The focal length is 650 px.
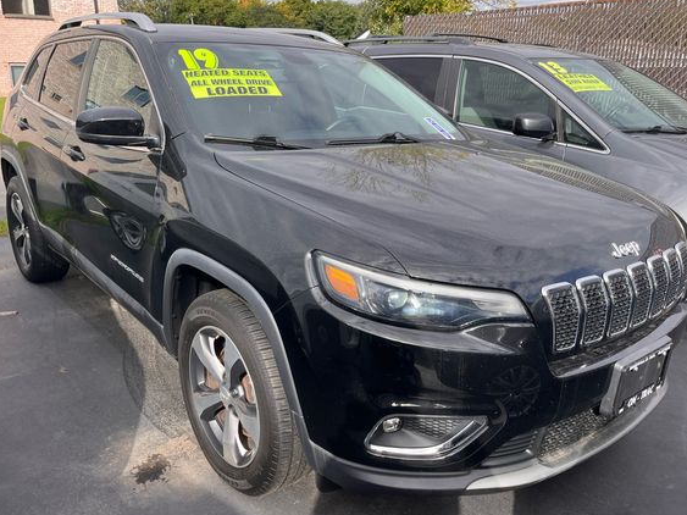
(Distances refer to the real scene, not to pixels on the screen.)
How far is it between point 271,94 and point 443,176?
3.33 feet

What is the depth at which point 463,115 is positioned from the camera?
5621mm

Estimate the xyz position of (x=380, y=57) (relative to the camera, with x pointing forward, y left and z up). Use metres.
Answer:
(6.23, -0.35, 1.90)

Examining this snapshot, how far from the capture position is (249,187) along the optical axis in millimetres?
2410

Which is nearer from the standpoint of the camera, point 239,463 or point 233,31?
point 239,463

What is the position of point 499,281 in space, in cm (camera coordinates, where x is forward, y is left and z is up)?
(199, -48, -7)

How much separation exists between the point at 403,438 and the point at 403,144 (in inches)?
64.9

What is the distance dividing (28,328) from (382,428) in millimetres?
2976

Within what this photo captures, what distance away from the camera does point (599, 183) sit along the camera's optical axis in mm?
2928

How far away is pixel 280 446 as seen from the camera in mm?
2262

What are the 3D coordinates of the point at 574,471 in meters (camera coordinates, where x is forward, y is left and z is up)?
(2.76, -0.98, -0.91)

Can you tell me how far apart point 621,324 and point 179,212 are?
1731 millimetres

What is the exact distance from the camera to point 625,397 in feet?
7.54

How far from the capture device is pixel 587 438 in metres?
2.35

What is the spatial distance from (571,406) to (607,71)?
163 inches

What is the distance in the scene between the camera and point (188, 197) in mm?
2623

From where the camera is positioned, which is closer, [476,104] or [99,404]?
[99,404]

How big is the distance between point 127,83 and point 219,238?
1.31 metres

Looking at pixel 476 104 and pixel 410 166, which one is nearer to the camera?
pixel 410 166

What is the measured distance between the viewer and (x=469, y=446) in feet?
6.63

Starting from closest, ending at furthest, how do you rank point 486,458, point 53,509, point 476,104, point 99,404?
point 486,458
point 53,509
point 99,404
point 476,104

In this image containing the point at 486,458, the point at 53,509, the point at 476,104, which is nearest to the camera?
the point at 486,458

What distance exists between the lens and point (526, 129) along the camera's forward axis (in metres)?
4.60
